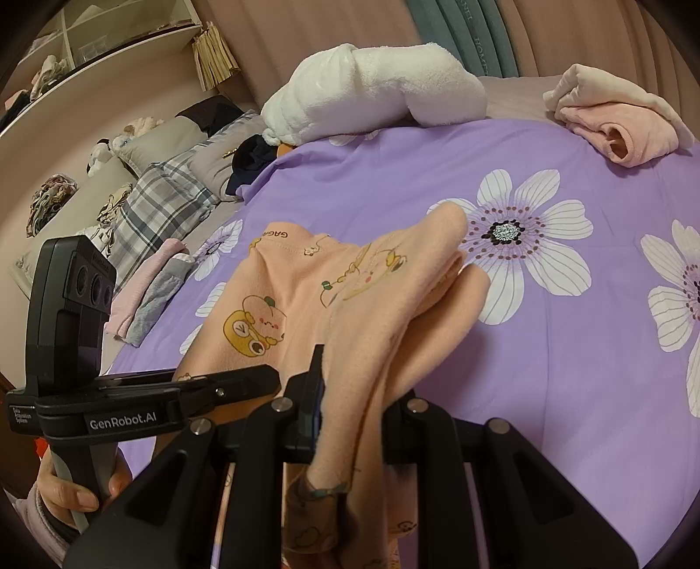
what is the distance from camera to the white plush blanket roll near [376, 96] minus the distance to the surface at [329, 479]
Roughly 31.8 cm.
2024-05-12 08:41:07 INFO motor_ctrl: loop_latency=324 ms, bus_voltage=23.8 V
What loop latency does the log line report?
324 ms
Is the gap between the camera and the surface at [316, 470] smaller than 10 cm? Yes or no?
Yes.
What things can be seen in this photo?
There is a peach garment, black grippers, a hand, a purple flowered sheet, a white fluffy bundle, pillows, folded cloths, curtains and a shelf.
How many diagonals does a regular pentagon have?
Five diagonals
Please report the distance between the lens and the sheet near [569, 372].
Roughly 14.4 cm.
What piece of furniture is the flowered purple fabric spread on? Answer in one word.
Bed
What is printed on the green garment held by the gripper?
The garment is peach, with cartoon characters.
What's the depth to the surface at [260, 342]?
Roughly 16.3 cm.
